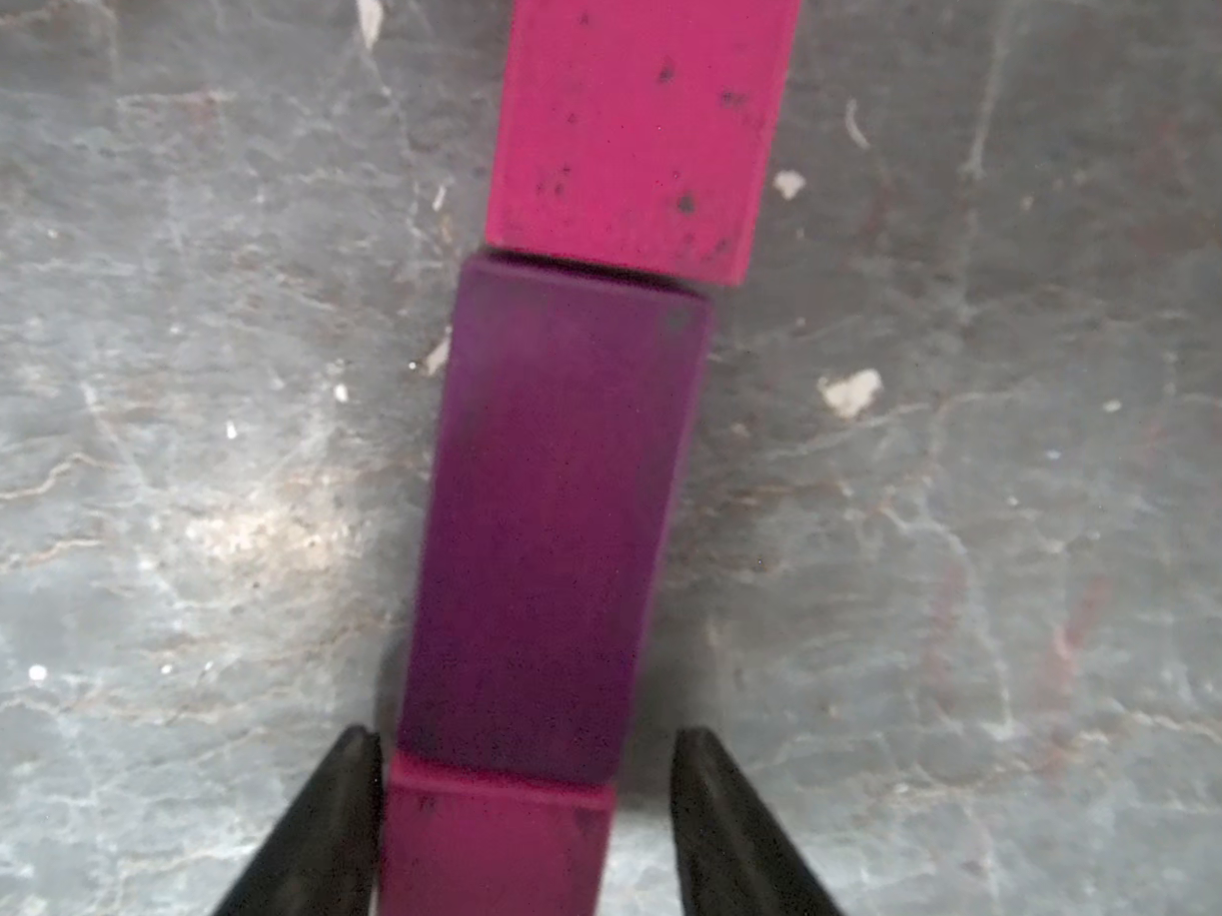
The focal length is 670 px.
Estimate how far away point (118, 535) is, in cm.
9.4
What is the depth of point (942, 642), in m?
0.098
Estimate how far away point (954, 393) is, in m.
0.090
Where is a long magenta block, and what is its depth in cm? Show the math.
Position in the image: (488, 844)
Edges: (381, 860), (597, 896)
Apparent size = √((597 - 381)² + (896 - 860)²) = 219 px
Physical size ≈ 2.8 cm
Depth = focal length × physical size / apparent size = 670 × 2.8 / 219 = 8.6 cm
